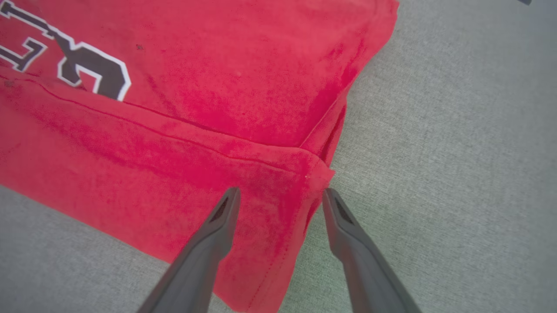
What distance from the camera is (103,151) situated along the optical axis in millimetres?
136

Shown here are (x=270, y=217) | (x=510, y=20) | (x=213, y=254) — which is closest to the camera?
(x=213, y=254)

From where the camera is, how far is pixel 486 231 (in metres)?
0.14

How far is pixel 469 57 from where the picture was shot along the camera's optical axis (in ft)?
0.57

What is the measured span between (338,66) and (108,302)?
0.22m

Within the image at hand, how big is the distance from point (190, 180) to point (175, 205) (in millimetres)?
18

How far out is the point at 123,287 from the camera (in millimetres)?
134

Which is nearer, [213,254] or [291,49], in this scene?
[213,254]

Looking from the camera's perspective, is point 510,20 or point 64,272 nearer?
point 64,272

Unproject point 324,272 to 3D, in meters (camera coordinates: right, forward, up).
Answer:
(0.029, 0.134, -0.073)

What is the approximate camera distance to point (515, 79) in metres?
0.17

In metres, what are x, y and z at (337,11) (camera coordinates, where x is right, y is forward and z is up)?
(0.042, 0.150, 0.103)

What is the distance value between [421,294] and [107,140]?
225 millimetres

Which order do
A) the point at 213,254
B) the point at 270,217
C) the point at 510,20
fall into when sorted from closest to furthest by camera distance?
the point at 213,254
the point at 270,217
the point at 510,20

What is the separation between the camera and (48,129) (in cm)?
13.8

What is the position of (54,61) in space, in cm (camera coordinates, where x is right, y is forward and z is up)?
(-16.0, 14.5, 6.8)

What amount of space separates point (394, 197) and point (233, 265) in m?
0.11

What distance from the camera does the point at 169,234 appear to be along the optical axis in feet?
0.43

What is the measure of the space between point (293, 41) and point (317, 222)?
0.398ft

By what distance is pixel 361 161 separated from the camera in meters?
0.15

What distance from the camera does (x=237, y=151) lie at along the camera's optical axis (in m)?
0.13

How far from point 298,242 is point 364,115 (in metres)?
0.10
